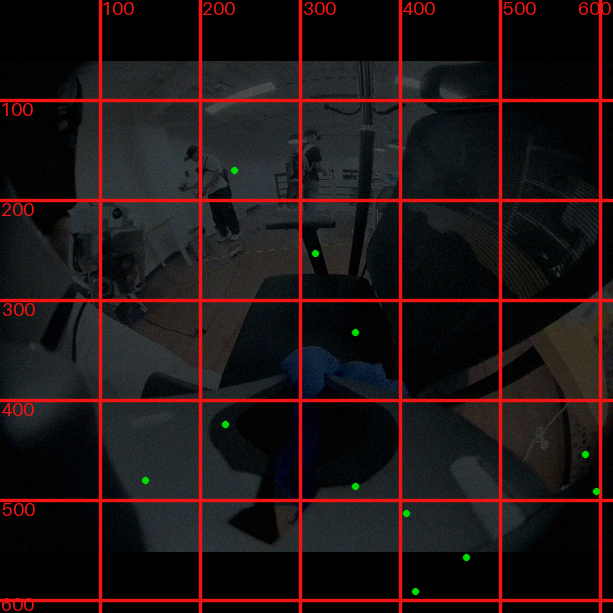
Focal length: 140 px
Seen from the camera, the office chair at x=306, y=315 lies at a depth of 48.3 centimetres.
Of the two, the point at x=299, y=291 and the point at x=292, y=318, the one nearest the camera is the point at x=292, y=318.
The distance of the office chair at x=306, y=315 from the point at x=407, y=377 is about 33.6 centimetres.
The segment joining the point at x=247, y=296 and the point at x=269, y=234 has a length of 140.7 centimetres.
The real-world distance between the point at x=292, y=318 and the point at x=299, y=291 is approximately 12.2 centimetres.
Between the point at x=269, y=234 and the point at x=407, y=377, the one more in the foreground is the point at x=407, y=377.
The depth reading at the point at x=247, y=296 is 131.8 centimetres.
